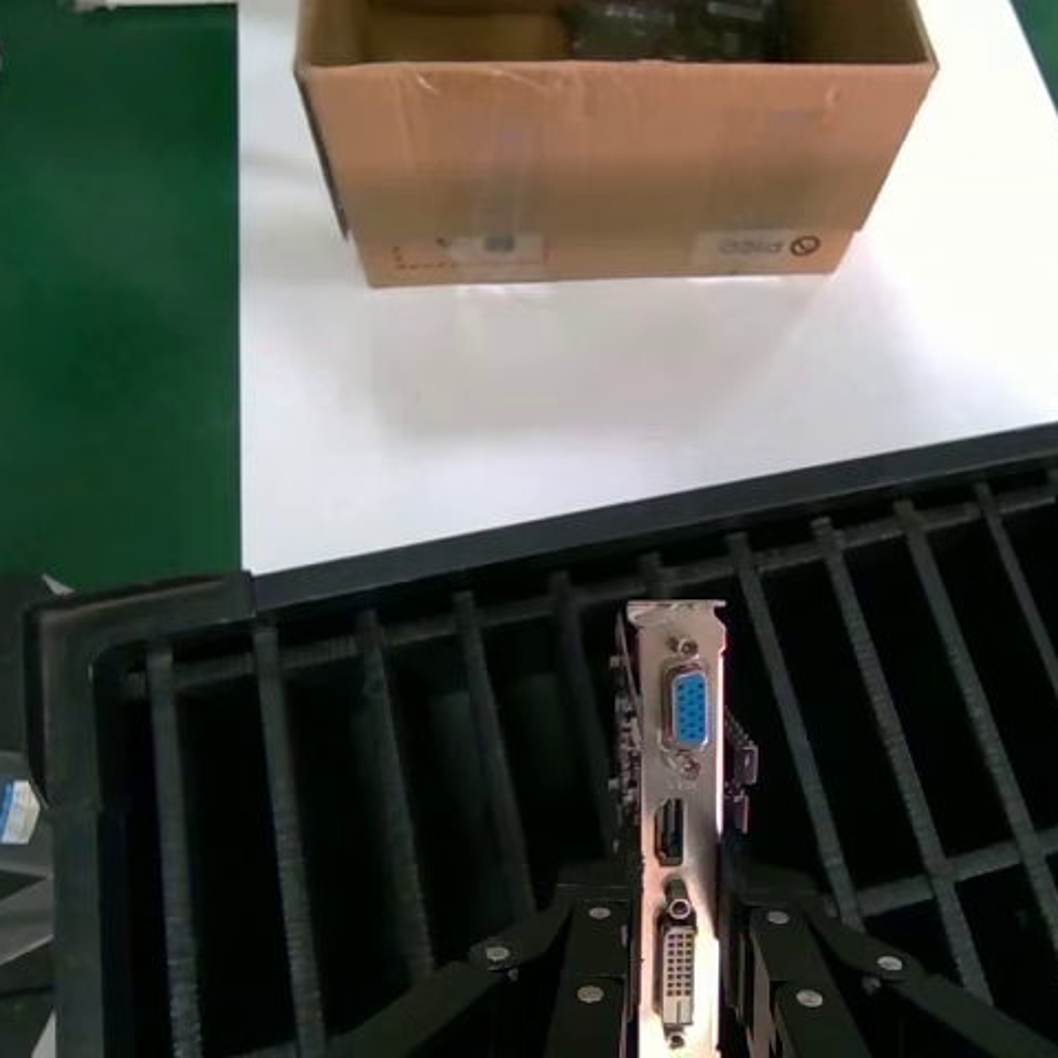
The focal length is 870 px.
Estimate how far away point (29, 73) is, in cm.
128.2
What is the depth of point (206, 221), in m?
1.220
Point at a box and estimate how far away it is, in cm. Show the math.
Pixel: (488, 155)
Edges: (316, 143), (902, 143)
Apparent span = 902 - 316 = 586 px
Real span ≈ 30.1 cm
Depth = focal length × real span / apparent span = 870 × 30.1 / 586 = 44.7 cm
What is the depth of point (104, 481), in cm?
108.7
